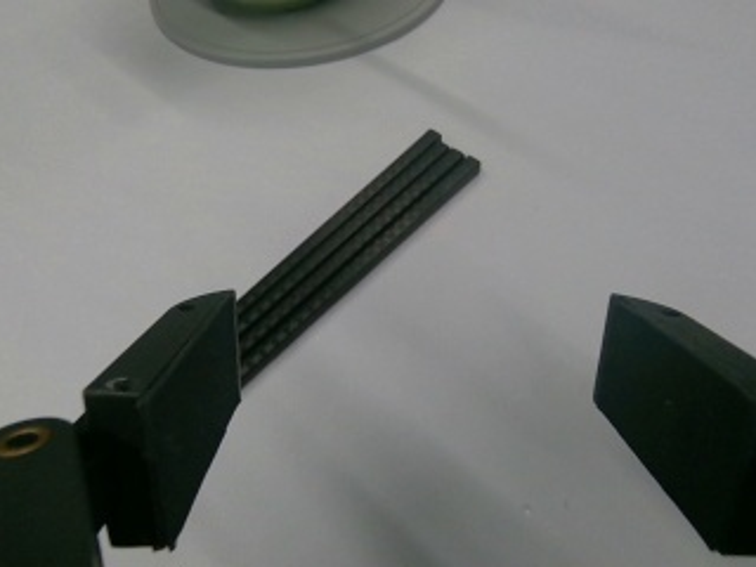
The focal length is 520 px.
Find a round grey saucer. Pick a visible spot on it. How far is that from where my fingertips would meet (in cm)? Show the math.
Where the fingertips would meet: at (408, 313), depth: about 11.2 cm
Round grey saucer: at (329, 31), depth: about 23.9 cm
Forward = object depth - fingertip depth = 23.9 - 11.2 = 12.7 cm
Right of the fingertips: about -2.7 cm
Down from the fingertips: about -12.4 cm
Total distance = sqrt(forward^2 + right^2 + down^2) = sqrt(12.7^2 + (-2.7)^2 + (-12.4)^2) = 18.0 cm
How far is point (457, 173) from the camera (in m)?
0.186
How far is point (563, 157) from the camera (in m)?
0.194
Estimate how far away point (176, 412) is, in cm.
7.0
